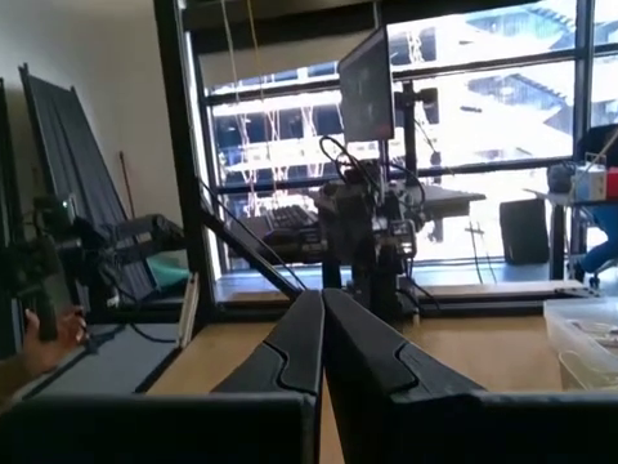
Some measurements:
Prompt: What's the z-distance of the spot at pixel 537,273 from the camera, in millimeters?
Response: That's 3038 millimeters.

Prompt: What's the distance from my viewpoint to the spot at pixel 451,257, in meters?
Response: Around 3.614 meters.

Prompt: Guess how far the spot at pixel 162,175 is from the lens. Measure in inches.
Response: The depth is 139.0 inches.

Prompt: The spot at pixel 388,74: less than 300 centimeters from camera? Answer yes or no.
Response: Yes

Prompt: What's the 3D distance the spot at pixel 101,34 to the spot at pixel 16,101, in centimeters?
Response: It comes to 104.2 centimeters.

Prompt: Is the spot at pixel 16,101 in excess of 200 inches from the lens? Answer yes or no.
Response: No

